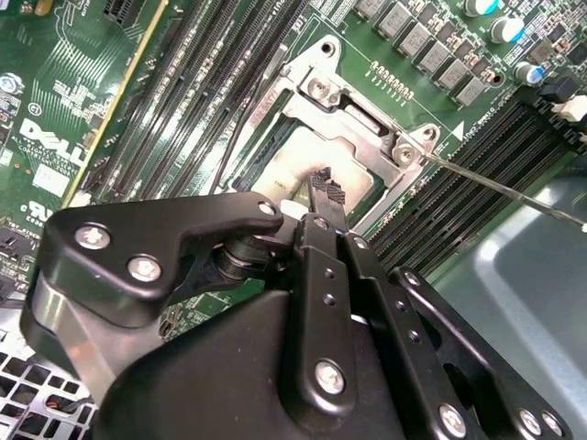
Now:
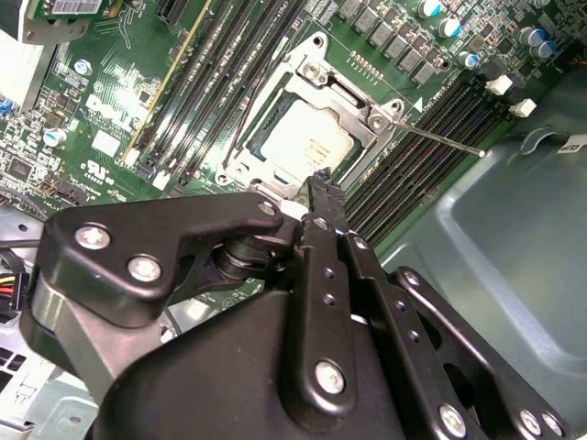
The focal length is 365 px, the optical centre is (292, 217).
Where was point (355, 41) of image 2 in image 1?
[378, 48]
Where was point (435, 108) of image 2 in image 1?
[480, 136]
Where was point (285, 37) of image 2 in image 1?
[283, 43]
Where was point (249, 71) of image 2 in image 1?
[236, 87]
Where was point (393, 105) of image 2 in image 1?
[426, 132]
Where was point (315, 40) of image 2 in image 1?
[324, 47]
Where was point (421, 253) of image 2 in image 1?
hidden
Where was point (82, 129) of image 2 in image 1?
[18, 163]
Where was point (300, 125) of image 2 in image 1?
[303, 158]
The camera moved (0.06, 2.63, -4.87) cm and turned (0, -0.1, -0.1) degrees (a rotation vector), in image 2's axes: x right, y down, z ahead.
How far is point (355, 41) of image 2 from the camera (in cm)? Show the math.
Match in image 1: (378, 48)
Lens distortion: small
Without the rotation = (378, 48) rotated by (0, 0.1, 0.1) degrees = (379, 48)
Disparity in x = 379 - 355 = 24 px
Pixels from centre = 379 - 292 = 87 px
Depth = (focal length * move right - pixels from centre * move ahead) / disparity = (365 * 0.06 - 87 * (-4.87)) / 24 = (21.9 - (-423.69)) / 24 = 445.59 / 24 = 18.6 cm
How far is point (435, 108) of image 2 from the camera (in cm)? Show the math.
Match in image 1: (480, 136)
Lens distortion: small
Without the rotation = (480, 136) rotated by (0, 0.1, 0.1) degrees = (481, 136)
Disparity in x = 481 - 435 = 46 px
Pixels from centre = 481 - 292 = 189 px
Depth = (focal length * move right - pixels from centre * move ahead) / disparity = (365 * 0.06 - 189 * (-4.87)) / 46 = (21.9 - (-920.43)) / 46 = 942.33 / 46 = 20.5 cm
